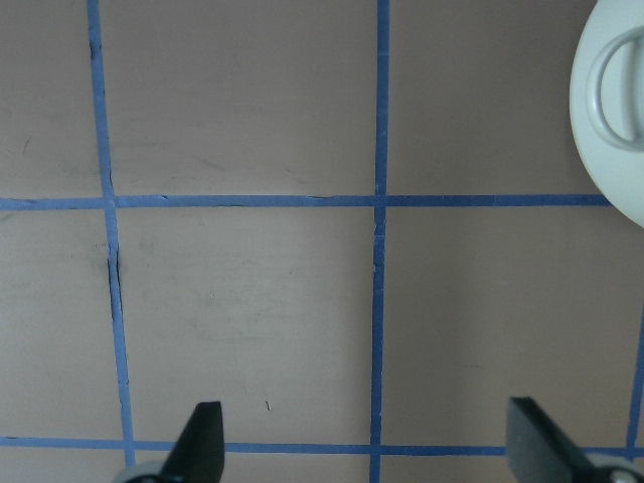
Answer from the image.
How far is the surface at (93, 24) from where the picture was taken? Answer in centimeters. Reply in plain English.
The distance from the camera to the surface at (93, 24) is 38.6 centimeters.
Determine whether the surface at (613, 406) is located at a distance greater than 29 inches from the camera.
no
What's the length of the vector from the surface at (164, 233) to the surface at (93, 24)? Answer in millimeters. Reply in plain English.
Measured point to point, the surface at (164, 233) and the surface at (93, 24) are 183 millimeters apart.
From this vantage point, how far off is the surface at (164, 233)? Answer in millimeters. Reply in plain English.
In this image, the depth of the surface at (164, 233) is roughly 416 millimeters.
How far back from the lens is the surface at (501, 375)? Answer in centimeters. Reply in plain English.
The surface at (501, 375) is at a depth of 42.8 centimeters.
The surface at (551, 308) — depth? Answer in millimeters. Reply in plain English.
The camera is separated from the surface at (551, 308) by 415 millimeters.
